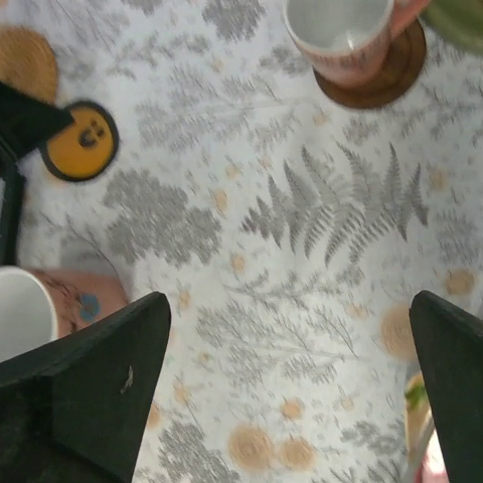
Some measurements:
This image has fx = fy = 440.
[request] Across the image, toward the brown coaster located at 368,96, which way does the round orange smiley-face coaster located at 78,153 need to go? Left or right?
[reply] right
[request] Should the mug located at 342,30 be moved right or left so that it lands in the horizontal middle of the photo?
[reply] left
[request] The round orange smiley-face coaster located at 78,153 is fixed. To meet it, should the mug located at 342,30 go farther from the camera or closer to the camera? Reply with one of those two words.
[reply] farther
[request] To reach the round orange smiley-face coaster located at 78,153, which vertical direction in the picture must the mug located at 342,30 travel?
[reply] down
